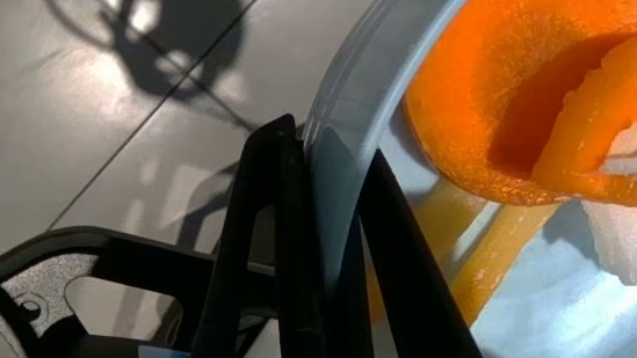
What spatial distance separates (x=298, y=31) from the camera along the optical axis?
70.3 centimetres

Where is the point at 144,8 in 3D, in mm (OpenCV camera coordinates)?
(-158, -154, 669)

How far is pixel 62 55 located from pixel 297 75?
0.22m

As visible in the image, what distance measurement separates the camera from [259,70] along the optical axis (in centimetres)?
70.7

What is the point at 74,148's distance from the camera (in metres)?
0.69

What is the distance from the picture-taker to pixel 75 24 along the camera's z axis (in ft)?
2.17

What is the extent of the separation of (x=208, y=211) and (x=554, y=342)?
0.55m

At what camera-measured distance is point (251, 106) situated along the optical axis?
2.349ft

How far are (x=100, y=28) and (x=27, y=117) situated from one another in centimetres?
10.9

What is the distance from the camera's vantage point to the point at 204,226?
74.6 cm

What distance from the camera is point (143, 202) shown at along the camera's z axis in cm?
72.4

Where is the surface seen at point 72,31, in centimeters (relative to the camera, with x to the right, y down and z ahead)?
(-22.3, -13.3, 66.3)

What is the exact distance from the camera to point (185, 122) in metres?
0.71

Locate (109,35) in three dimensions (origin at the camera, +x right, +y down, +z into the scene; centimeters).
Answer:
(-19.1, -13.1, 67.0)

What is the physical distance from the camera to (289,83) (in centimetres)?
71.7
